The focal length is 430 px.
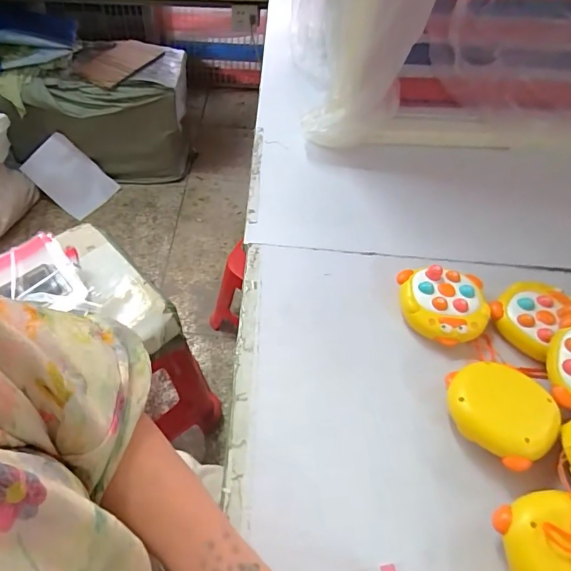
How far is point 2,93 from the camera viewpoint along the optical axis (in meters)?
1.264

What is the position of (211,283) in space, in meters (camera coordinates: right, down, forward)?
(-0.254, -0.007, 1.369)

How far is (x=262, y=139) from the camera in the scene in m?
0.647

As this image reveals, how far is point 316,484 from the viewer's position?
385mm

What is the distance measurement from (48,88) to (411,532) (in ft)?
4.904

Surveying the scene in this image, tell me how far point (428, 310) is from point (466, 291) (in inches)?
1.93

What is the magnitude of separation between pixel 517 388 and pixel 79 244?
692 millimetres

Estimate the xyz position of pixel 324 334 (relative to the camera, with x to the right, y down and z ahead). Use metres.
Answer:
(0.037, 0.051, 0.467)

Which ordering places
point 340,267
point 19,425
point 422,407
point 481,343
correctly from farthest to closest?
1. point 340,267
2. point 481,343
3. point 422,407
4. point 19,425

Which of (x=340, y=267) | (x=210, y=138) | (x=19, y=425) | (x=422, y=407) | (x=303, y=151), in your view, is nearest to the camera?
(x=19, y=425)

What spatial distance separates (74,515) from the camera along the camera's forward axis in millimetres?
227

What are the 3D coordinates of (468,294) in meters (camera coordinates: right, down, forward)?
(0.184, 0.008, 0.480)

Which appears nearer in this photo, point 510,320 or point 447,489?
point 447,489

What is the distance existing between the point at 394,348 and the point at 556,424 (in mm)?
140

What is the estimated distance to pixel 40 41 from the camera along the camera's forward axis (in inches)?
48.22

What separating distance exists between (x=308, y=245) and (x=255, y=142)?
0.700 feet

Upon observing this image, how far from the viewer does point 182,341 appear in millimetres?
741

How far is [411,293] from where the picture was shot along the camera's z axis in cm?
48.1

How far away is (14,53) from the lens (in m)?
1.208

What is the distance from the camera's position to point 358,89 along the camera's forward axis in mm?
570

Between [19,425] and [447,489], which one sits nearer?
[19,425]

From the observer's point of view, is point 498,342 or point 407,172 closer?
point 498,342

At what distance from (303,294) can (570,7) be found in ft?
2.621
